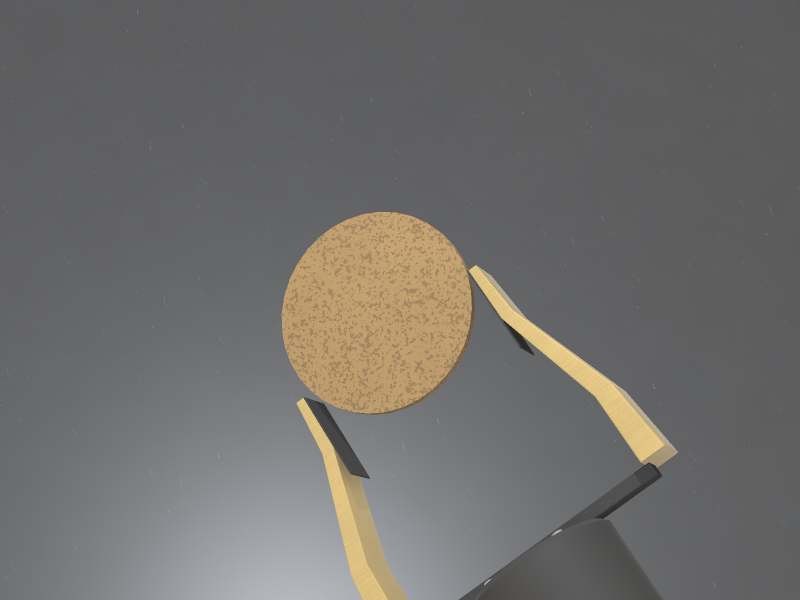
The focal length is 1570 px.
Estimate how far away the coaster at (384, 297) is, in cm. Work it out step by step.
Actual size ≈ 9.0 cm
Edge pixels: (332, 404), (423, 221)
Size in pixels = √((423 - 332)² + (404 - 221)²) = 204 px
Distance = focal length · actual size / size in pixels = 1570 · 9.0 / 204 = 69.3 cm
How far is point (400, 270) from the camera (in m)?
0.690
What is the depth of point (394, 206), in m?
1.707
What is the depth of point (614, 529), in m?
0.634
